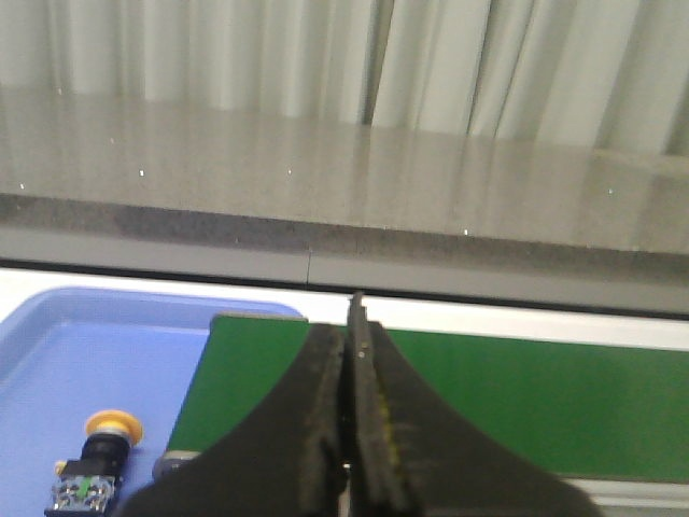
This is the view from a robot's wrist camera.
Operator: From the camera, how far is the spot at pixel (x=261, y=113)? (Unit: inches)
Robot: 45.8
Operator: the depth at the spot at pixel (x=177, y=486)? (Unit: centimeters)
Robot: 6.1
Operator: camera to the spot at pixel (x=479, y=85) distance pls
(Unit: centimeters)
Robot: 118.8
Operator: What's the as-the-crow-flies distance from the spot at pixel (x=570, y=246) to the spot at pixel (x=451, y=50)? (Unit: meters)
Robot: 0.670
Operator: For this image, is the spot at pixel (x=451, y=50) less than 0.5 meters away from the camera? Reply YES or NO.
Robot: NO.
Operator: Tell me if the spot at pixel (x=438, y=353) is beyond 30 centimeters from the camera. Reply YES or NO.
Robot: YES.
